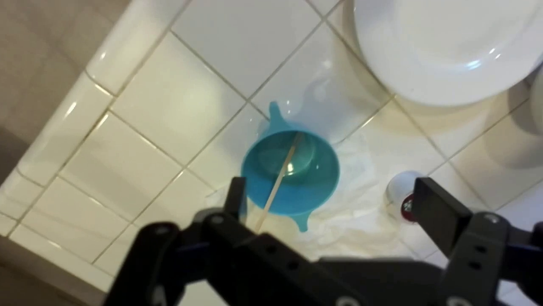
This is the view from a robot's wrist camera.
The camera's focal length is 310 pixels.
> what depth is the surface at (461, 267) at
8.3 centimeters
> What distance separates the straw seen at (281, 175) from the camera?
35.9 centimeters
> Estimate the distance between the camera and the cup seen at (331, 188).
31.8 centimeters
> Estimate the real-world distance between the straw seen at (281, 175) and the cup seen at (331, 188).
6.5 centimeters
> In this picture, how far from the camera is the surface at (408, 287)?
8.5 centimeters
